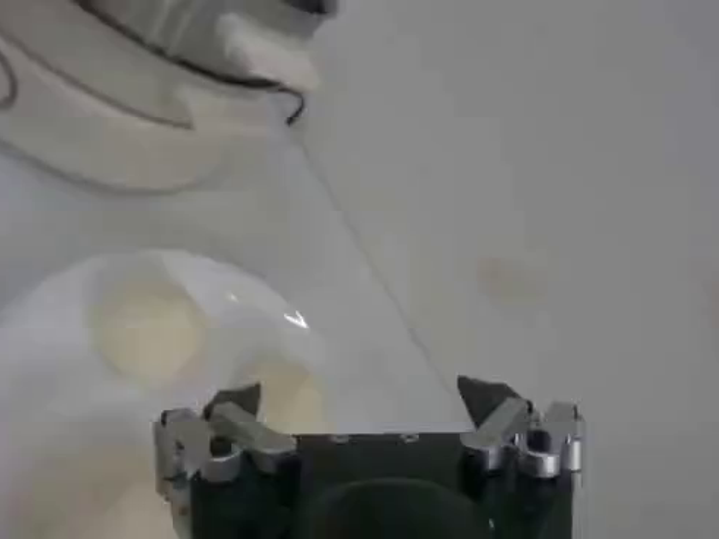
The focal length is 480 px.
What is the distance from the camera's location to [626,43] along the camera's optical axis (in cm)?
45.8

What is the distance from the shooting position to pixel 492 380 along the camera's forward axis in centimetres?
56.8

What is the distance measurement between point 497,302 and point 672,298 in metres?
0.17

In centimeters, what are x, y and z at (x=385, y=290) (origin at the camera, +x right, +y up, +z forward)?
(3.3, -2.8, 63.2)

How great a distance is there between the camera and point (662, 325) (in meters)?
0.46

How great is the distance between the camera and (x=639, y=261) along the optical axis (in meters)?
0.47

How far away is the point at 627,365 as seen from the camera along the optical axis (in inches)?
19.09

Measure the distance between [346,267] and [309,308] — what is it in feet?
0.35

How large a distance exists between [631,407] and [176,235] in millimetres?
479

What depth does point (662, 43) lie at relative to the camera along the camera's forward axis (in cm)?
44.2

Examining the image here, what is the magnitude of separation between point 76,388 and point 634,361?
49.2 centimetres

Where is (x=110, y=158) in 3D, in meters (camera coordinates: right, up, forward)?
(-0.203, 0.090, 0.379)

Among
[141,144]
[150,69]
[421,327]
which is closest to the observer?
[150,69]

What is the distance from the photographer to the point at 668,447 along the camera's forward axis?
0.47 metres

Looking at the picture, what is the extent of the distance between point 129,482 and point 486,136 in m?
0.48

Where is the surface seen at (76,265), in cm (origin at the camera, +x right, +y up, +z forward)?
(-19.7, 0.2, 32.2)

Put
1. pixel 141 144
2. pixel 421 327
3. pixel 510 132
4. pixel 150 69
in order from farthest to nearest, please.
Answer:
pixel 421 327
pixel 510 132
pixel 141 144
pixel 150 69

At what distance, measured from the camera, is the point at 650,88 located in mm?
451

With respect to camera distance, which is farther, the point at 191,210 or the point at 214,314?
the point at 191,210

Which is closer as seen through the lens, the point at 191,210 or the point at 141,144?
the point at 141,144

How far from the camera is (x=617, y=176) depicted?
473 millimetres

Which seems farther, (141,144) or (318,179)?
(318,179)

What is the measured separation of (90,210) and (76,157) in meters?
0.04
